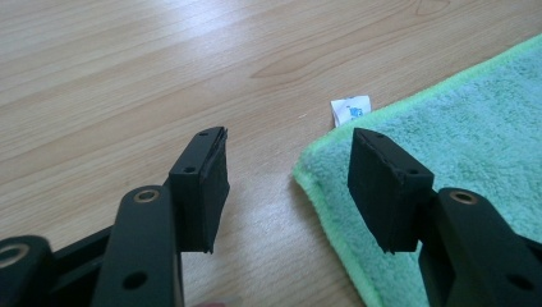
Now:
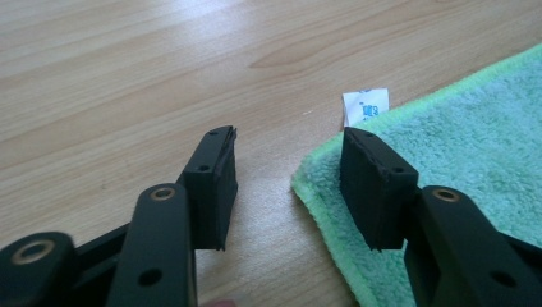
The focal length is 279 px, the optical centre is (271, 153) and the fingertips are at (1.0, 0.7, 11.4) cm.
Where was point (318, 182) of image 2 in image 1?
[317, 172]
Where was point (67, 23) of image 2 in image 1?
[89, 42]
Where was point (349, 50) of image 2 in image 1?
[338, 60]
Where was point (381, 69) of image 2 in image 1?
[367, 76]
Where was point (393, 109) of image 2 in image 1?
[378, 109]
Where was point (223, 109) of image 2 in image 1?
[228, 114]
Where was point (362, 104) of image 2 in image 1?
[349, 107]
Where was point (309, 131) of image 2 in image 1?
[305, 131]
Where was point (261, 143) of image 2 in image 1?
[262, 143]
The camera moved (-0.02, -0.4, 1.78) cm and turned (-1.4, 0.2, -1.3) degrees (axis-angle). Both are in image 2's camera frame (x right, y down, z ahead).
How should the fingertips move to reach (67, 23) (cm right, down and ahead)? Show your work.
Match in image 1: (89, 42)
Lens distortion: small
Without the rotation = (89, 42) rotated by (1.4, -0.2, 1.3) degrees = (88, 30)
Disparity in x = 88 - 67 = 21 px
Pixels from centre = 88 - 271 = -183 px
Depth = (focal length * move right - pixels from centre * move ahead) / disparity = (279 * (-0.02) - (-183) * 1.78) / 21 = (-5.58 - (-325.74)) / 21 = 320.16 / 21 = 15.2 cm
Right of the camera ≈ -11.3 cm
Down from the camera ≈ -7.2 cm
Offset = (right, down, depth) - fingertips = (-11.3, -7.2, 15.2) - (1.0, 0.7, 11.4) = (-12.3, -7.9, 3.8) cm
Between the fingers? no
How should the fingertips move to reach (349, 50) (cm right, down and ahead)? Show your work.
Match in image 1: (338, 60)
Lens distortion: small
Without the rotation = (338, 60) rotated by (1.4, -0.2, 1.3) degrees = (340, 54)
Disparity in x = 340 - 349 = -9 px, too small to triangulate
Depth ≈ 14.7 cm
Right of the camera = (x - centre x) * depth / focal length = (349 - 271) * 14.7 / 279 = 4.1 cm
Down from the camera = (y - centre y) * depth / focal length = (50 - 153) * 14.7 / 279 = -5.4 cm
Offset = (right, down, depth) - fingertips = (4.1, -5.4, 14.7) - (1.0, 0.7, 11.4) = (3.1, -6.1, 3.3) cm
Between the fingers? no
